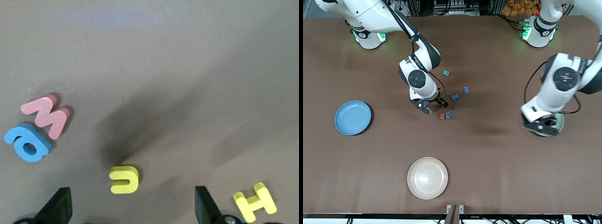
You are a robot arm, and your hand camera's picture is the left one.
Depth-wise, of the pink letter near (46,115) and the yellow letter near (123,179), the nearer is the pink letter.
In this image, the depth of the surface at (105,80) is roughly 15.9 centimetres.
The camera's distance to the surface at (215,195) is greater than its distance to the surface at (76,110) by 2.6 centimetres.
Straight-line distance, the pink letter near (46,115) to the yellow letter near (123,179): 8.4 centimetres.
